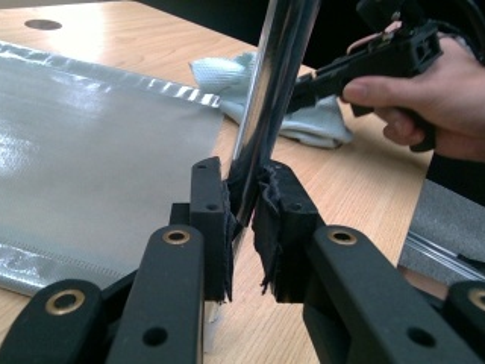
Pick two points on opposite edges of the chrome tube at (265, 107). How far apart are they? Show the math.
Actual span ≈ 1.1 cm
Endpoints: (247, 102), (284, 114)
Span in pixels = √((284 − 247)² + (114 − 102)²) = 39 px
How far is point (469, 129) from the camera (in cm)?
25.7
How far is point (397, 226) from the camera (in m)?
0.25
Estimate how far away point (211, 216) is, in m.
0.08
